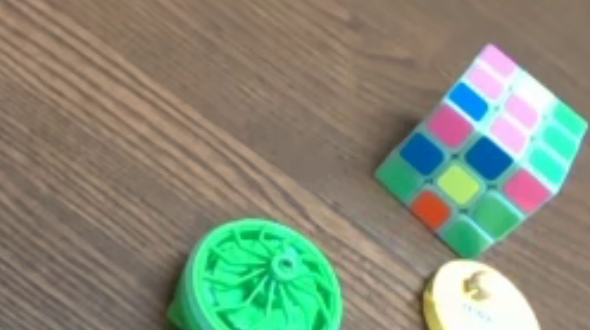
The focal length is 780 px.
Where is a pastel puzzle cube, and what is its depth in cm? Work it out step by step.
Location: (476, 169)
Endpoints: (428, 224), (546, 90)
Apparent size = sqrt((546 - 428)^2 + (224 - 90)^2) = 179 px
Real size: about 7.4 cm
Depth = focal length * real size / apparent size = 780 * 7.4 / 179 = 32.2 cm
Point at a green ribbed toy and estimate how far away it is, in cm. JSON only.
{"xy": [255, 312], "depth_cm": 23.4}
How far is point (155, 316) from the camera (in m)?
0.243
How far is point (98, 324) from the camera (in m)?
0.232
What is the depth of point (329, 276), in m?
0.255
